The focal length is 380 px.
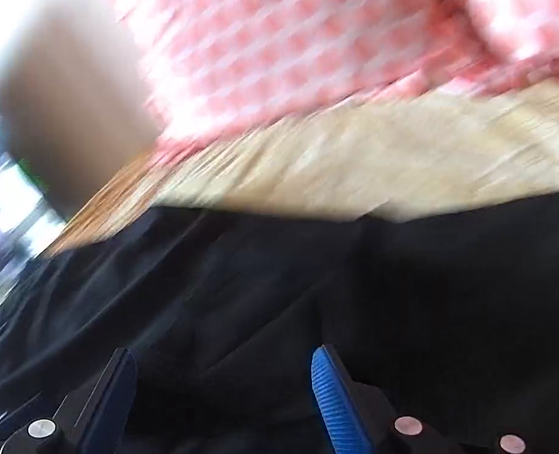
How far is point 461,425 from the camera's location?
121mm

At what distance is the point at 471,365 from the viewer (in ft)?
0.44

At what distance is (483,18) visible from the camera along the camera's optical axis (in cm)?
33.8

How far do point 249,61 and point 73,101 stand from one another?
1.915 ft

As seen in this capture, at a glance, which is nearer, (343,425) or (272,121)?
(343,425)

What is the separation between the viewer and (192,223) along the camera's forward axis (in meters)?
0.32

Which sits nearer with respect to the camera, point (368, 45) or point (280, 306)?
point (280, 306)

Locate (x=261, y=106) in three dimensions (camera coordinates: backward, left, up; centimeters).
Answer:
(-47.4, 2.1, 15.8)

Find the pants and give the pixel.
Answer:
(407, 338)

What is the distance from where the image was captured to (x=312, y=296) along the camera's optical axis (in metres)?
0.22

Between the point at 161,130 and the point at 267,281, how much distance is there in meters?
0.63

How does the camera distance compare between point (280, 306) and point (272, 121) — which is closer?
point (280, 306)

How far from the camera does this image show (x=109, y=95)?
0.74m

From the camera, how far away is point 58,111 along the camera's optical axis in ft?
2.69

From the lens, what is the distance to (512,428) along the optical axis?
0.356 ft

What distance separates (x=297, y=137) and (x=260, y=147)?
4.8cm

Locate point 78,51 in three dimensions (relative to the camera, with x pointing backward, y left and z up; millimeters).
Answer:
(-676, 422, 401)

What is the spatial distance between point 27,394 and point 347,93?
45.3 cm
